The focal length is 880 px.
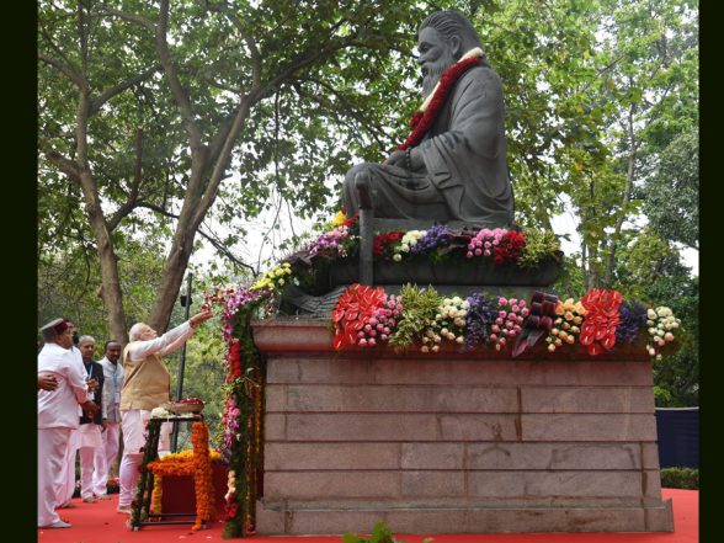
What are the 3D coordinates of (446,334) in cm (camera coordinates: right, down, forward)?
(63, 47, 653)

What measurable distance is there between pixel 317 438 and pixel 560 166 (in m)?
10.8

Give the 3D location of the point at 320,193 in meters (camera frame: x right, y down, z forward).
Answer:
(-0.79, -1.49, 16.94)

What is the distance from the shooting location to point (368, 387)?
6.66 m

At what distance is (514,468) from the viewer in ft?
21.7

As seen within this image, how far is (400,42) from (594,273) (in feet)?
28.1

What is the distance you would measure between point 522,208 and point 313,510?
1136 cm

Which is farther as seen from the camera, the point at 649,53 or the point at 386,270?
the point at 649,53

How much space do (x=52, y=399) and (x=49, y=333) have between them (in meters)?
0.57

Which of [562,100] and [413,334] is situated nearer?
[413,334]

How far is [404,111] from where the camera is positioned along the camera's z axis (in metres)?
16.5

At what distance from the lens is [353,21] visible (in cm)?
1483

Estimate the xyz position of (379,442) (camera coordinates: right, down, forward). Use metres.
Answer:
(0.13, 1.28, 6.58)

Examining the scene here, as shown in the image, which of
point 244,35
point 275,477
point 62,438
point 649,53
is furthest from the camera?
point 649,53

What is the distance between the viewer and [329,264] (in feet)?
24.4

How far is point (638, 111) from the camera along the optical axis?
86.0ft

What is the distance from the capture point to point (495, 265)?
24.0 feet

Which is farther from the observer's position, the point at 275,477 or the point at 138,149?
the point at 138,149

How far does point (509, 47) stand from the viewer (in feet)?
51.8

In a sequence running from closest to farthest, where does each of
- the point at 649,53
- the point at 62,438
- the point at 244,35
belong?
1. the point at 62,438
2. the point at 244,35
3. the point at 649,53

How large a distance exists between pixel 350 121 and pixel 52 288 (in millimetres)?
8101

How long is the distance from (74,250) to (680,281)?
15134mm

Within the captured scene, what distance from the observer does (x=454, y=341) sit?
6.59 meters
